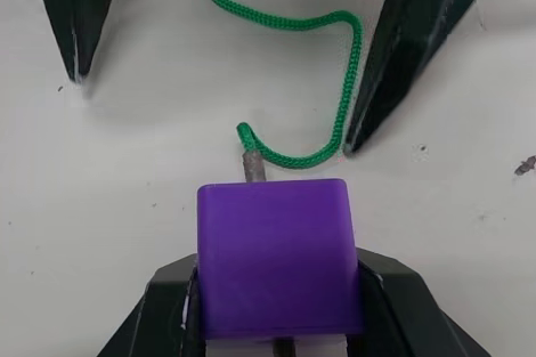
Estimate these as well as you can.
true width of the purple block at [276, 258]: 2.8 centimeters
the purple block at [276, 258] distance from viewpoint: 8.0 centimeters
